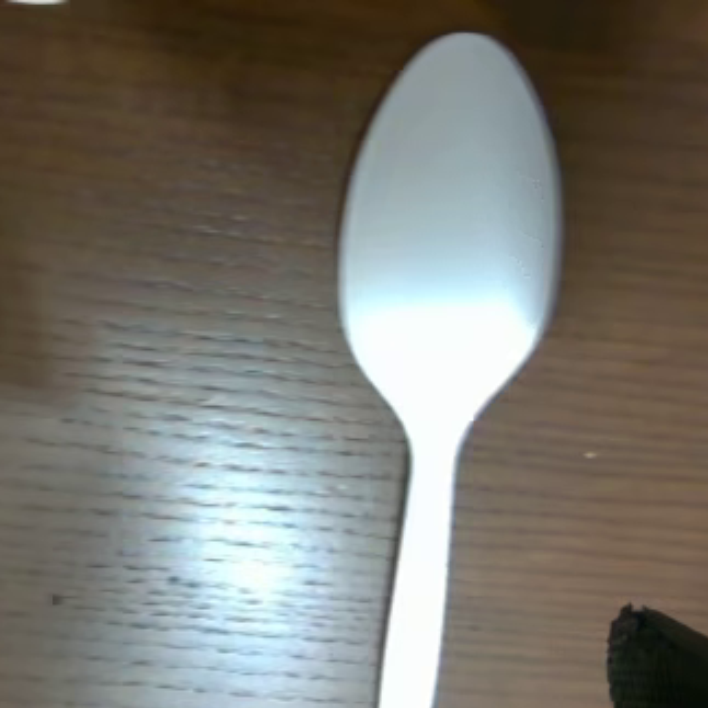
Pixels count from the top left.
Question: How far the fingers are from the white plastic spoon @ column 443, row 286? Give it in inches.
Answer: 2.7

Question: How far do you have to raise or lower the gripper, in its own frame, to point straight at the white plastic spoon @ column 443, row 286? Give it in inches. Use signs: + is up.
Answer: 1.4

